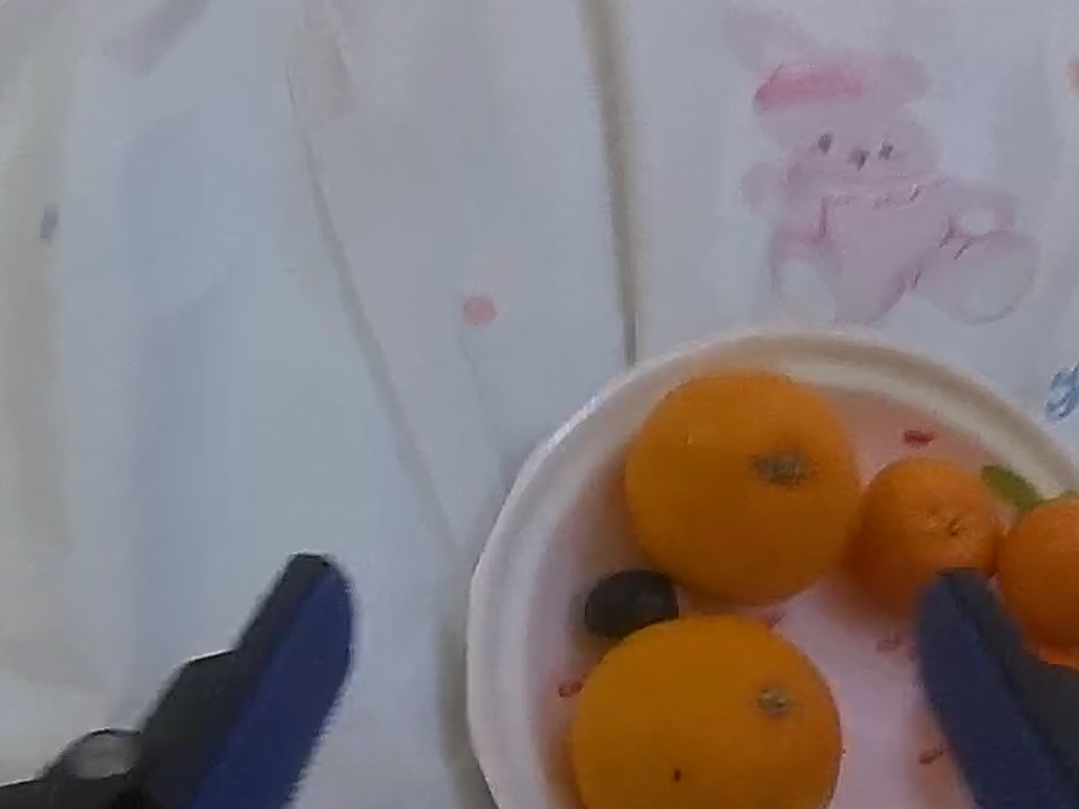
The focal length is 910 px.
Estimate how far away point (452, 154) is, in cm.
29.8
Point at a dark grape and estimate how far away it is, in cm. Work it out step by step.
Location: (631, 604)
Endpoints: (582, 621), (671, 583)
Size in the image = √((671 − 582)² + (621 − 583)²) = 97 px
True size ≈ 2.5 cm
Depth = focal length × true size ÷ size in the image = 910 × 2.5 ÷ 97 = 23.5 cm
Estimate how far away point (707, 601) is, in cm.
23.1
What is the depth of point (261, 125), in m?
0.285
